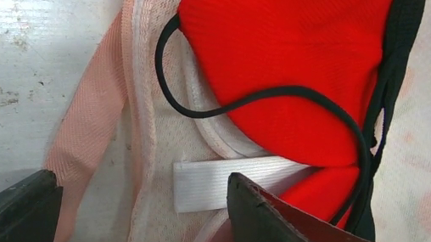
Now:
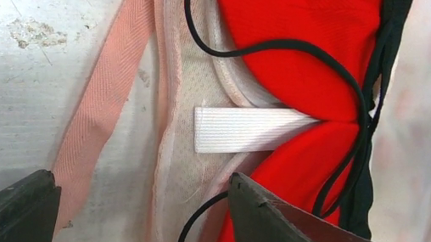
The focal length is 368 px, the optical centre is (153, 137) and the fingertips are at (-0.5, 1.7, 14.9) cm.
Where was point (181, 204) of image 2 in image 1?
out of view
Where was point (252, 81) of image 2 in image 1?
[238, 132]
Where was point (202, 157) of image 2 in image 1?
[182, 216]
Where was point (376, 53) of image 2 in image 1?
[378, 90]
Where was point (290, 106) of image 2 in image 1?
[281, 155]
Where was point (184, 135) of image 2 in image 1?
[162, 194]
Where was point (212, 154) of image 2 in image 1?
[194, 212]
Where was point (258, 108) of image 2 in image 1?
[245, 158]
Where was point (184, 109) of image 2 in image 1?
[161, 167]
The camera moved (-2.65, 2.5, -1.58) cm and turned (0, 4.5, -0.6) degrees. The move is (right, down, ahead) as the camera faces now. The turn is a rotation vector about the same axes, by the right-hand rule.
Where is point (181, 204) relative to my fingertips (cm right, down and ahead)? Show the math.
In image 1: out of view, so can't triangulate
Estimated depth: about 18.7 cm
Right of the camera = (x - centre x) * depth / focal length = (181 - 153) * 18.7 / 368 = 1.4 cm
Down from the camera = (y - centre y) * depth / focal length = (204 - 137) * 18.7 / 368 = 3.4 cm
Offset = (right, down, depth) - fingertips = (1.4, 3.4, 18.7) - (-0.5, 1.7, 14.9) = (1.9, 1.7, 3.8) cm
Would closing now pinch that exact spot? no
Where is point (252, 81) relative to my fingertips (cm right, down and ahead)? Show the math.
In image 1: (238, 132)
Lens distortion: small
Corrected for the turn = (238, 132) rotated by (0, -4.5, 0.6) degrees = (208, 133)
Parallax in y = 133 - 81 = 52 px
Pixels from centre = 133 - 137 = -4 px
Depth = (focal length * move down - pixels from centre * move ahead) / parallax = (368 * 2.5 - (-4) * (-1.58)) / 52 = (920 - 6.32) / 52 = 913.68 / 52 = 17.6 cm
Right of the camera = (x - centre x) * depth / focal length = (252 - 153) * 17.6 / 368 = 4.7 cm
Down from the camera = (y - centre y) * depth / focal length = (81 - 137) * 17.6 / 368 = -2.7 cm
Offset = (right, down, depth) - fingertips = (4.7, -2.7, 17.6) - (-0.5, 1.7, 14.9) = (5.2, -4.4, 2.7) cm
Would closing now pinch that exact spot? no
